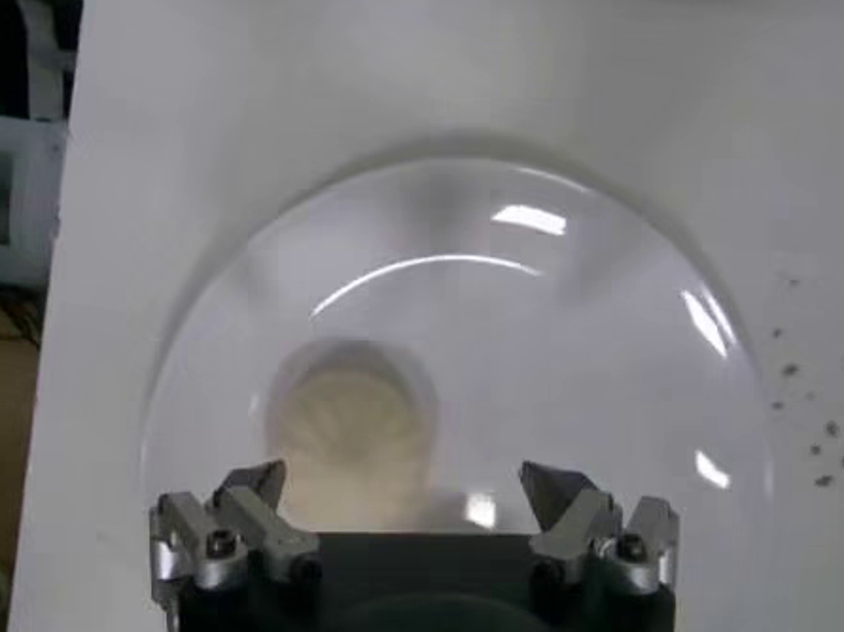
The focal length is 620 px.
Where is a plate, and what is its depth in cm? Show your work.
Location: (458, 318)
Opposite edges: (201, 291), (772, 470)
Size in the image = √((772 − 201)² + (470 − 291)²) = 598 px
Real size ≈ 30.4 cm
Distance from the camera = focal length × real size ÷ size in the image = 620 × 30.4 ÷ 598 = 31.5 cm
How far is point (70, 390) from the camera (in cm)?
32.0
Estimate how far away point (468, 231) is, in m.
0.319
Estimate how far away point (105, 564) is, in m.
0.319
